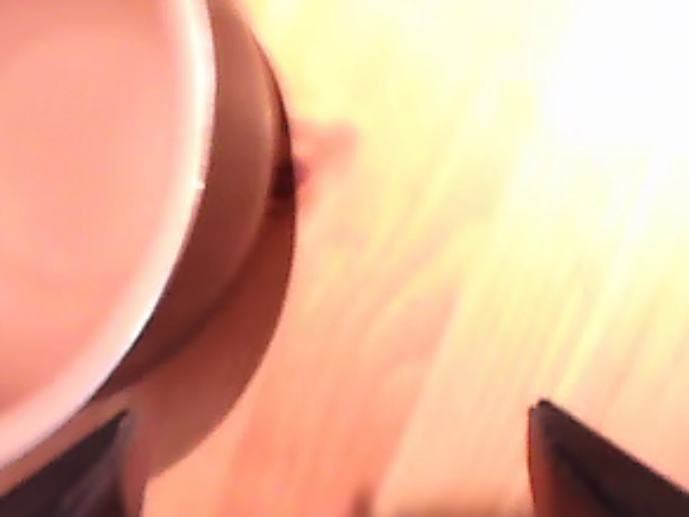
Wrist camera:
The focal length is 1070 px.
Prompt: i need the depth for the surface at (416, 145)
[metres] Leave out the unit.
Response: 0.330

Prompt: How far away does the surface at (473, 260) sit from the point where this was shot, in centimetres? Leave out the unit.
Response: 32.5

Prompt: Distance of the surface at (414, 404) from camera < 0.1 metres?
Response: no

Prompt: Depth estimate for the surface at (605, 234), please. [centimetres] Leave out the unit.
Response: 31.5

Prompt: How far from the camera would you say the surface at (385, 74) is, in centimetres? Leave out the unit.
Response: 33.4

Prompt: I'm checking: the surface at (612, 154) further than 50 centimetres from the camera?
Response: no

